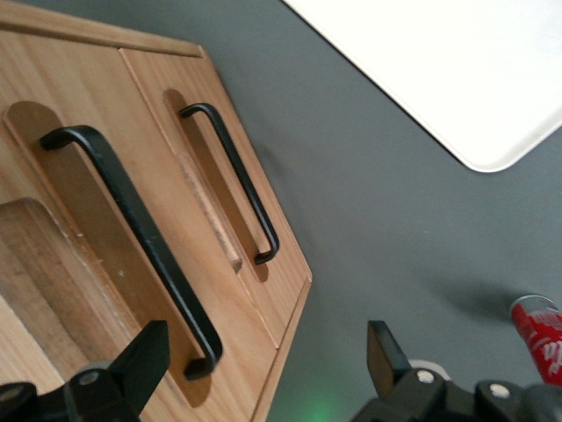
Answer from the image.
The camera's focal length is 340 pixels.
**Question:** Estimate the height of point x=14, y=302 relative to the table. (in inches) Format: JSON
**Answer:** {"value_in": 13.4}

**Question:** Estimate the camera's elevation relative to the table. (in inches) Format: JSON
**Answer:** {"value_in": 16.8}

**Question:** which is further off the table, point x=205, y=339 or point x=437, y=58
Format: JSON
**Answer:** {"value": "point x=205, y=339"}

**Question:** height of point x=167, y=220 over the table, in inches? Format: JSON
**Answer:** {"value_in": 8.8}

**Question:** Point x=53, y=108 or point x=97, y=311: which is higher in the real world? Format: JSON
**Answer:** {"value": "point x=97, y=311"}

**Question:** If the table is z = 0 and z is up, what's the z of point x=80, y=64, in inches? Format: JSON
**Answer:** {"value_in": 8.8}

